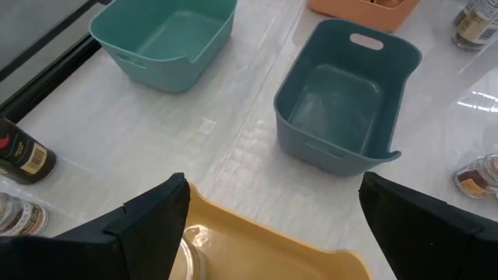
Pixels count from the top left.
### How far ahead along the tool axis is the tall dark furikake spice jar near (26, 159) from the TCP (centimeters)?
15 cm.

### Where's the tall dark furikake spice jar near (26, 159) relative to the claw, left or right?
Left.

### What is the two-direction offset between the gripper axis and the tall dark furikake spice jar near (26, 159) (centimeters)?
25 cm to the left, 5 cm down.

